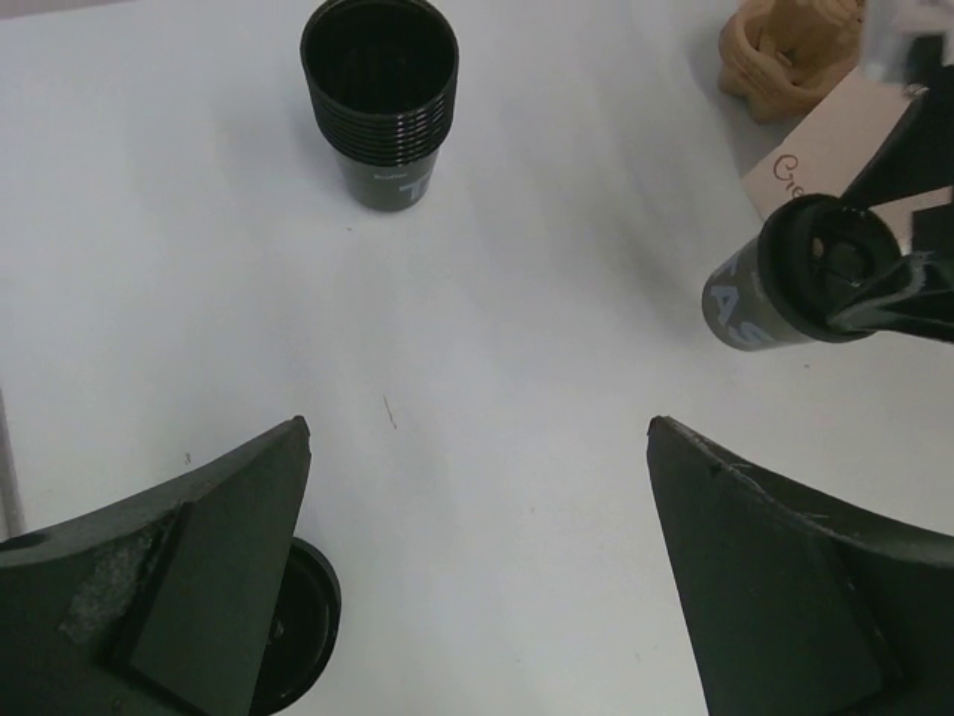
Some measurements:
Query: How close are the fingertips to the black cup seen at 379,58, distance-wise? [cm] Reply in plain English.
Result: From the end effector fingertips to the black cup seen at 379,58 it is 31.2 centimetres.
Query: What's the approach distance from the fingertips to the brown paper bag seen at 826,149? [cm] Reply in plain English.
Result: The along-axis distance from the fingertips to the brown paper bag seen at 826,149 works out to 30.3 centimetres.
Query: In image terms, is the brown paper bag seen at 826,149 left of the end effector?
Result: Nope.
